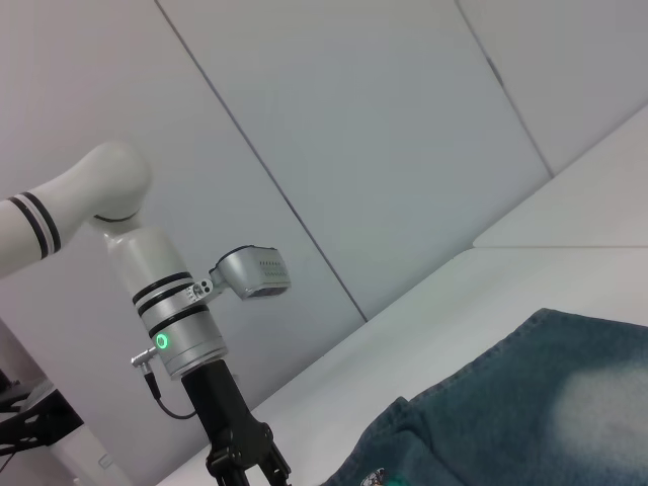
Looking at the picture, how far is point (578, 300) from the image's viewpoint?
614mm

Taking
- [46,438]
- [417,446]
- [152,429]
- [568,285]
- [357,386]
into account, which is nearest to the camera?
[417,446]

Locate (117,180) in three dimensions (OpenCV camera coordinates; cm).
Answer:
(-18.7, -5.7, 54.7)

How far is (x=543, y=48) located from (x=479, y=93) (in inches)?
5.33

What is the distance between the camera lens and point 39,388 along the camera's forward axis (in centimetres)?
169.2

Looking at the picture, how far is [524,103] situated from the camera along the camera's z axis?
98.8cm

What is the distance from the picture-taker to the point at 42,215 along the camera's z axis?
0.50 metres

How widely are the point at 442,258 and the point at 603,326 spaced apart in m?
0.44

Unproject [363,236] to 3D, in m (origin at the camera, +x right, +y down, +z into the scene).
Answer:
(0.052, -0.013, 0.929)

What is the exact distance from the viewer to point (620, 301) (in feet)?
1.87

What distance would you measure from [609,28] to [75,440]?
1414 mm

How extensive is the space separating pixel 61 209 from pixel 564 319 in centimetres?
46.0

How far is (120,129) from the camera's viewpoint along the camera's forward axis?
0.82 m

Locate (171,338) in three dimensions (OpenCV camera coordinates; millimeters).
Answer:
(-136, 81, 531)

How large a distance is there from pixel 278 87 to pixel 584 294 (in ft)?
1.64

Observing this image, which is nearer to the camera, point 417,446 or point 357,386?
point 417,446

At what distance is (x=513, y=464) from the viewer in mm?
456

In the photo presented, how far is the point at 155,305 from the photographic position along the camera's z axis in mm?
541

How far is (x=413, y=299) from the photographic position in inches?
35.20

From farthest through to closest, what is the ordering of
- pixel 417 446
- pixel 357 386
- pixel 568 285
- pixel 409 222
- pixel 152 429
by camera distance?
pixel 409 222 > pixel 152 429 > pixel 357 386 > pixel 568 285 > pixel 417 446

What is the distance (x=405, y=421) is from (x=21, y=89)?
624 mm

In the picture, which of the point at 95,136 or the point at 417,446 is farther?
the point at 95,136

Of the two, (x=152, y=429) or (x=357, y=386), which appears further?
(x=152, y=429)
